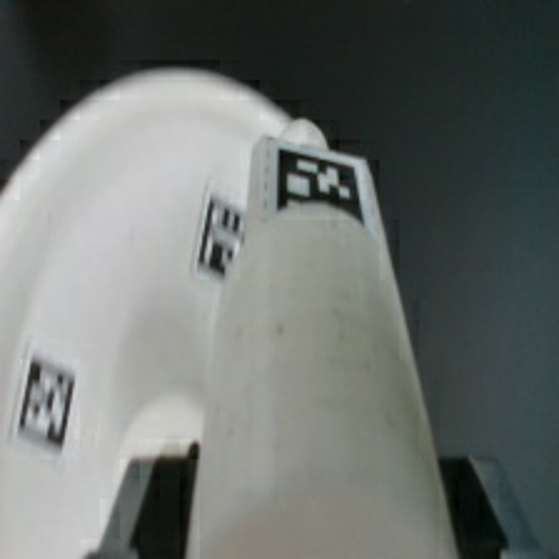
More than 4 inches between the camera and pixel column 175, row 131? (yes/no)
yes
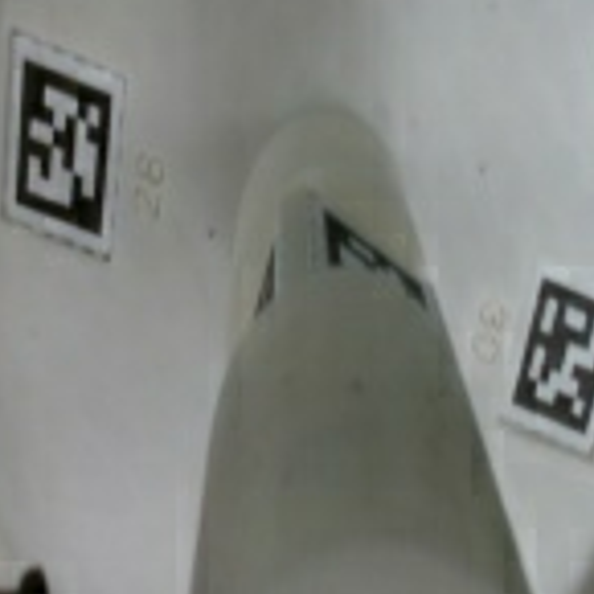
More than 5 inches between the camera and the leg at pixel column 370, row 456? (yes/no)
no
